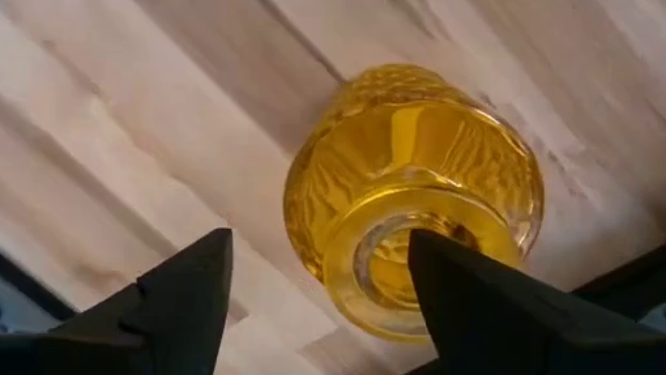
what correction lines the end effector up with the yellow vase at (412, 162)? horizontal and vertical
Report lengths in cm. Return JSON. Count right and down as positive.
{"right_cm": 2.0, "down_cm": -2.1}
